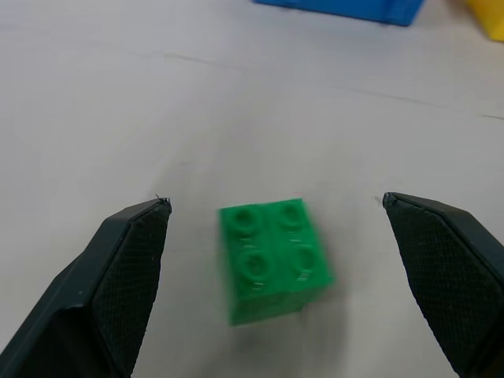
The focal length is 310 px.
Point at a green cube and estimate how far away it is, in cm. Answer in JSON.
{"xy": [271, 257], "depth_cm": 10.2}
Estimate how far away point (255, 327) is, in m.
0.114
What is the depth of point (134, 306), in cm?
7.1
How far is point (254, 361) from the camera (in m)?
0.108
